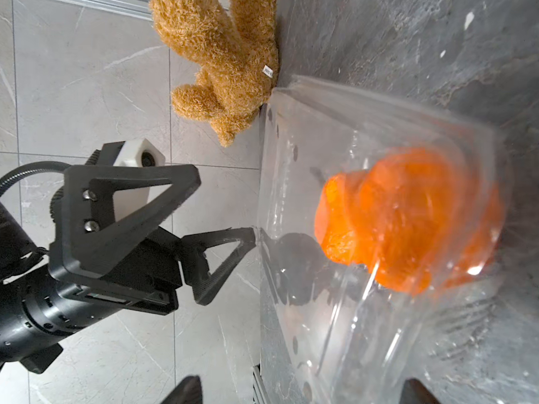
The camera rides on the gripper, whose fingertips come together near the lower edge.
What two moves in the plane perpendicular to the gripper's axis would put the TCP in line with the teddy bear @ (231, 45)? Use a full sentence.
The alignment correction needed for the teddy bear @ (231, 45) in the end effector's frame is 9.5 cm to the left and 12.6 cm up.
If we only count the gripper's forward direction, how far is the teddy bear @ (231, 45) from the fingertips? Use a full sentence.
Along where the gripper points, the separation between its tips and the teddy bear @ (231, 45) is 34.9 cm.
